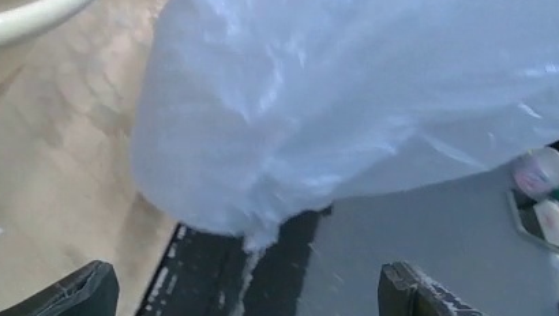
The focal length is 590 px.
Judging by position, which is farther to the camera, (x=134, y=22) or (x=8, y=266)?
(x=134, y=22)

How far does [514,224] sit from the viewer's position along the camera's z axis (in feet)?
2.586

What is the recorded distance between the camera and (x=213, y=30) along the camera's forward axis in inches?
9.77

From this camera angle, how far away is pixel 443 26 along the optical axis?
0.219m

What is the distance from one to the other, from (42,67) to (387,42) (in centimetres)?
28.5

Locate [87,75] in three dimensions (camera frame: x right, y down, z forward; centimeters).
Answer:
(-14.3, -6.1, 44.1)

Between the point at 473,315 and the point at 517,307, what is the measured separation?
0.642 m

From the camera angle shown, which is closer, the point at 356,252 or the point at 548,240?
the point at 356,252

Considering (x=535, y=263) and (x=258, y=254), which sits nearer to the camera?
(x=258, y=254)

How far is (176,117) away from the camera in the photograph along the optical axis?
26.8 centimetres

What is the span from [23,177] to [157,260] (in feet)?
0.334

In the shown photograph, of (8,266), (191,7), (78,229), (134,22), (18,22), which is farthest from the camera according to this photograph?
(134,22)

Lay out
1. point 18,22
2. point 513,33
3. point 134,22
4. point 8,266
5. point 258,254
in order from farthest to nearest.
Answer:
point 134,22 > point 258,254 > point 8,266 > point 513,33 > point 18,22

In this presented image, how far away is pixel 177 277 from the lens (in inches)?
15.79

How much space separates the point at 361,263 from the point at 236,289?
15.2 cm

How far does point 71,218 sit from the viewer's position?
1.227 ft

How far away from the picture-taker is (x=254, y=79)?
243mm

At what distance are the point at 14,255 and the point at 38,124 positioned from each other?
95mm

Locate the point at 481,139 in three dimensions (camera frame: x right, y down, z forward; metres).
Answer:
(0.084, -0.007, 0.241)

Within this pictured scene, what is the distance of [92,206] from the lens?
389 mm

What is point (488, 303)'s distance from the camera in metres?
0.644

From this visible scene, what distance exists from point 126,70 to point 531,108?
33.1 cm

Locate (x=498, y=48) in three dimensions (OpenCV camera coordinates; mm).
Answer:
(83, -41, 221)
